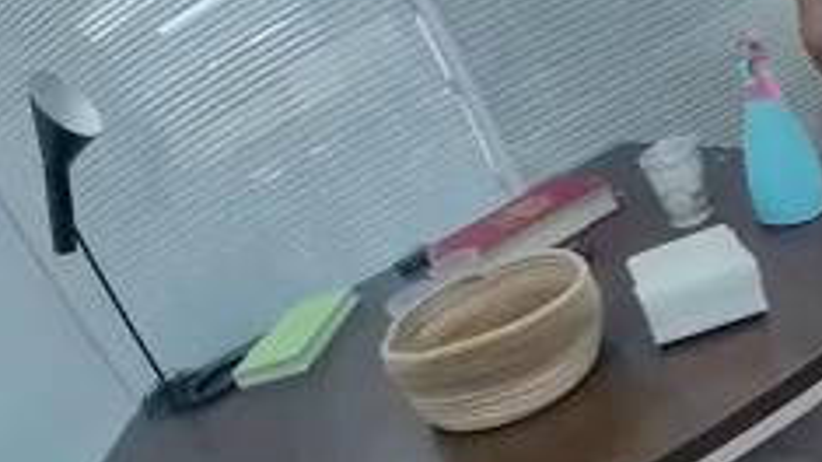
Exceeds 20 inches in width: the basket at pixel x=498, y=344?
Answer:
no
